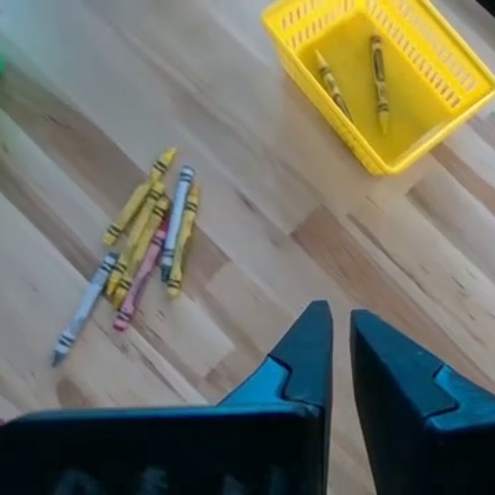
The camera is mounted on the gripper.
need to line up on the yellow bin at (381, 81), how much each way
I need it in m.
I'd say 0.050 m to the right and 0.055 m up.
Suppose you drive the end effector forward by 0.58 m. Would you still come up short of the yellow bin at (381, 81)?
No
